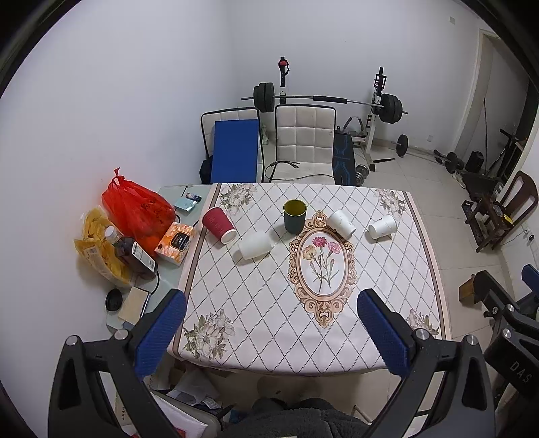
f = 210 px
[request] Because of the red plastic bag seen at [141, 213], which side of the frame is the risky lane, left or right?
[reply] Left
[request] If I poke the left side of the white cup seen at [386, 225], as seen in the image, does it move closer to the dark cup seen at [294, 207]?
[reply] No
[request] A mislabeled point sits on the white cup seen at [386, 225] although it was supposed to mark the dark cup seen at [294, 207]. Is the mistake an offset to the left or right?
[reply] Right
